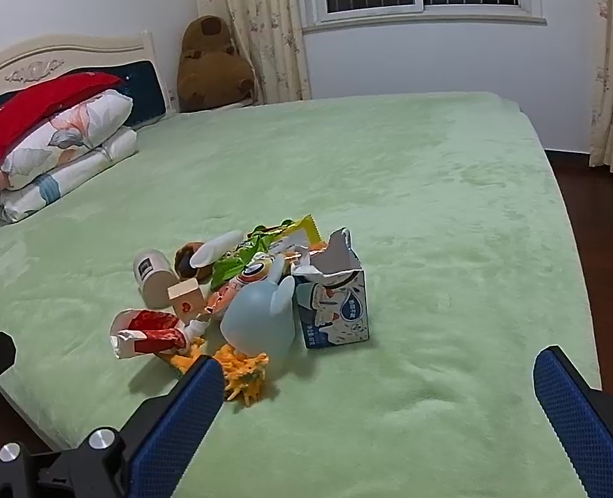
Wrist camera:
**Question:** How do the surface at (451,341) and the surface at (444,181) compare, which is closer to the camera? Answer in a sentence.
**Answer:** Comparing how far the surface at (451,341) and the surface at (444,181) are from the camera, the nearer is the surface at (451,341).

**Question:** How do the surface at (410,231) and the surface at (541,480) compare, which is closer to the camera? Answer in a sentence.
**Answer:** Comparing how far the surface at (410,231) and the surface at (541,480) are from the camera, the nearer is the surface at (541,480).

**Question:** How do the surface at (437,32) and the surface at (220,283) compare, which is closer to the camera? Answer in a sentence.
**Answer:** Comparing how far the surface at (437,32) and the surface at (220,283) are from the camera, the nearer is the surface at (220,283).

